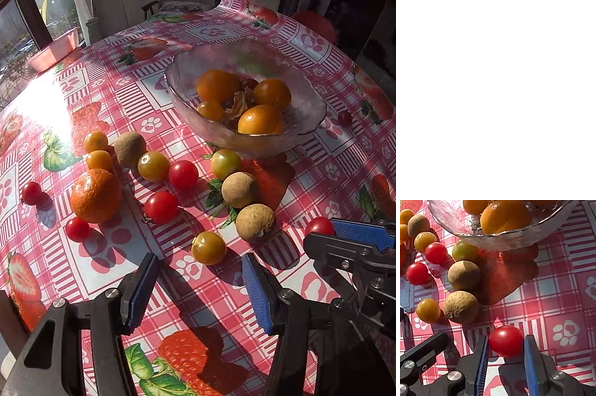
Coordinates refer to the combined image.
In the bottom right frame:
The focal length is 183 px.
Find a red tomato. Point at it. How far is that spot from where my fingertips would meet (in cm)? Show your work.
Where the fingertips would meet: pixel (506, 345), depth ≈ 12.9 cm
Red tomato: pixel (506, 340), depth ≈ 11.5 cm
Ahead = object depth - fingertip depth = 11.5 - 12.9 = -1.4 cm
Right of the fingertips ≈ 0.0 cm
Down from the fingertips ≈ -0.7 cm
Distance = √(ahead² + right² + down²) = √((-1.4)² + 0.0² + (-0.7)²) = 1.6 cm
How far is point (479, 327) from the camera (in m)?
0.146
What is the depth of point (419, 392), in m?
0.072
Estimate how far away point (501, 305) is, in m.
0.144
